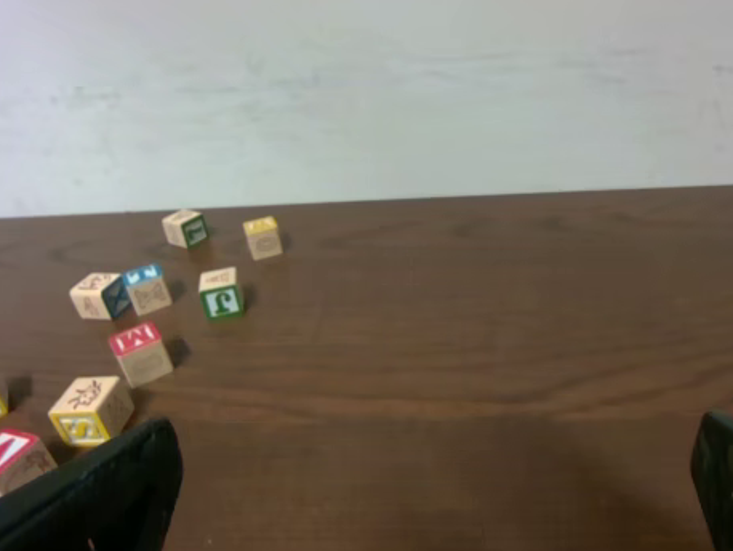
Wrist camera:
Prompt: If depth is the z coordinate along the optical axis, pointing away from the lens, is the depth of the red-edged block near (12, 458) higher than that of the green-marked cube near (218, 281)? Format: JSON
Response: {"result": "no"}

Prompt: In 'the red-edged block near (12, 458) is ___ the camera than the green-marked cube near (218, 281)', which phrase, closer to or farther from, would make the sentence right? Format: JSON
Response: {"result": "closer to"}

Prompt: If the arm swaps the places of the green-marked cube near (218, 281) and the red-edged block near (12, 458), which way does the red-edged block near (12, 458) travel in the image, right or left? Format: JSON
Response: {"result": "right"}

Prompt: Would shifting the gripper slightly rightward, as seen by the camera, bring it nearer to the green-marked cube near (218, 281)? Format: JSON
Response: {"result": "no"}

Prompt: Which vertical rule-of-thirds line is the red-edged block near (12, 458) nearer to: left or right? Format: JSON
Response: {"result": "left"}

